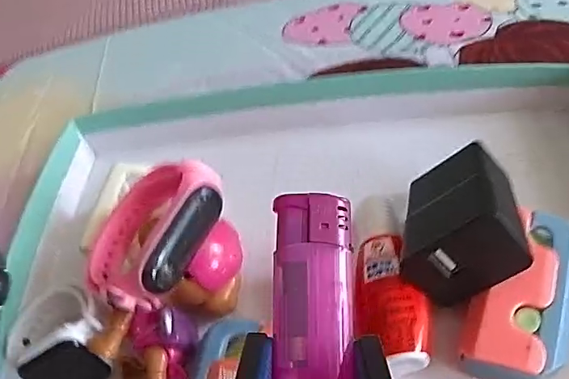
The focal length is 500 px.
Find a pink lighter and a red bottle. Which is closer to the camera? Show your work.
Pink lighter: pixel (310, 352), depth ≈ 11.4 cm
Red bottle: pixel (391, 296), depth ≈ 18.0 cm
Compare the depths: 11.4 < 18.0
Answer: pink lighter
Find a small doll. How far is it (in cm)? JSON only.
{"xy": [177, 320], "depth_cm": 18.4}
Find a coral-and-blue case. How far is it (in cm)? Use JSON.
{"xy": [528, 304], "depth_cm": 16.6}
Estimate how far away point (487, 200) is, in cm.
15.9
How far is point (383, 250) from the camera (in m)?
0.192
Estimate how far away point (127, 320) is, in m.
0.186
